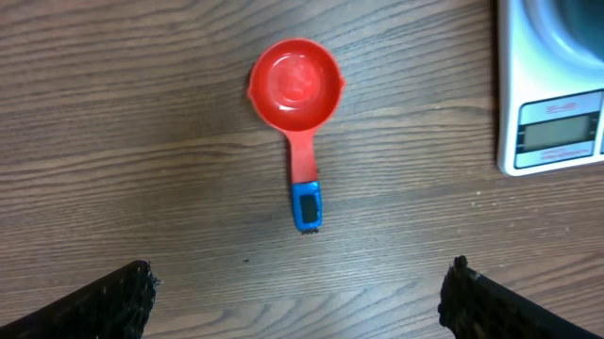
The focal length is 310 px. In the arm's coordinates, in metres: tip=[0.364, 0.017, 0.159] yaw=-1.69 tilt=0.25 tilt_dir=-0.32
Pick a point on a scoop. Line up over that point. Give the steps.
Scoop: at (302, 154)
Spot straight below the gripper: (292, 174)
Gap right in the picture: about 0.008 m
Gap up in the picture: about 0.016 m
Picture right, in the arm's axes = (cos(yaw), sin(yaw)) = (cos(-1.69), sin(-1.69)) = (-0.119, -0.993)
Picture up, in the arm's axes = (-sin(yaw), cos(yaw)) = (0.993, -0.119)
Move = gap right * picture right + gap up * picture up = 0.008 * (-0.119, -0.993) + 0.016 * (0.993, -0.119) = (0.015, -0.010) m
Goal = tip + move = (0.364, 0.017) + (0.015, -0.010) = (0.379, 0.007) m
Length of the move = sqrt(0.015^2 + (-0.010)^2) = 0.018 m
Lined up already (within 0.02 m)? 0.018 < 0.02, so yes
